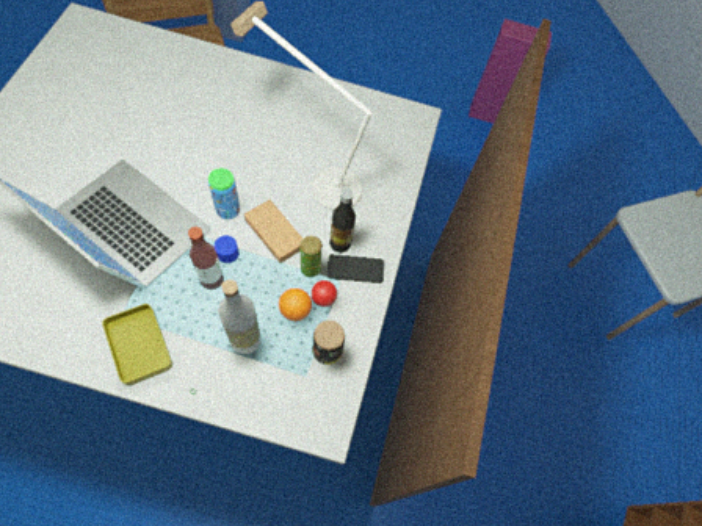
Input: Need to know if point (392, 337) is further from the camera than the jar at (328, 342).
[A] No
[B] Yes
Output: [B] Yes
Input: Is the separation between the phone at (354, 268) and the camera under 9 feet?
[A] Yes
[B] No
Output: [A] Yes
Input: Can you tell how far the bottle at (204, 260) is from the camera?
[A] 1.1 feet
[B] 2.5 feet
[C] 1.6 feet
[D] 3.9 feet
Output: [D] 3.9 feet
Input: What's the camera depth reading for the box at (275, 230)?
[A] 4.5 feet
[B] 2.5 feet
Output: [A] 4.5 feet
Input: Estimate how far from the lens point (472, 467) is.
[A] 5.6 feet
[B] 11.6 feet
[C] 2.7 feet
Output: [C] 2.7 feet
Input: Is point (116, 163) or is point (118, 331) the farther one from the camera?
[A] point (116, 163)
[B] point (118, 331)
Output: [A] point (116, 163)
